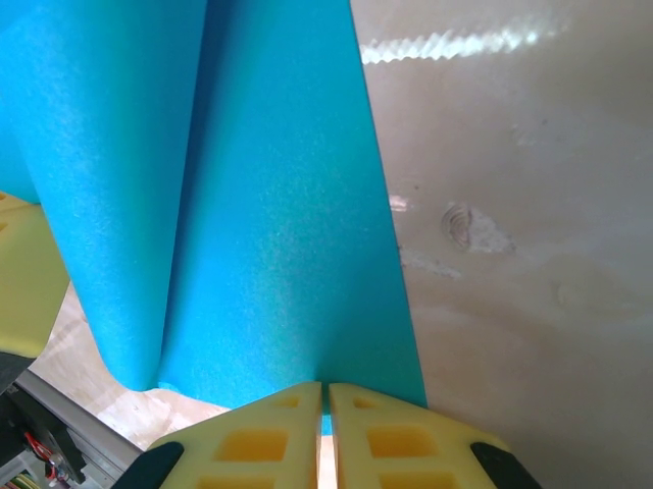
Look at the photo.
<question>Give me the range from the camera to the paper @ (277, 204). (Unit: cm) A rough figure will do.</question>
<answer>7 cm</answer>
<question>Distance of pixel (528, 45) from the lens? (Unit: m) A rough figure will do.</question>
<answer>0.04 m</answer>
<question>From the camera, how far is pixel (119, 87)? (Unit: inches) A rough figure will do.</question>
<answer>2 in</answer>
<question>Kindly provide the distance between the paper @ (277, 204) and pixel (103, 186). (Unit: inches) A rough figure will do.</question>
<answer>1 in</answer>
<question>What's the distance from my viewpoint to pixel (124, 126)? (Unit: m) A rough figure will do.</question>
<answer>0.06 m</answer>
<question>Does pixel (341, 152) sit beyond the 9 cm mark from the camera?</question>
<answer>no</answer>
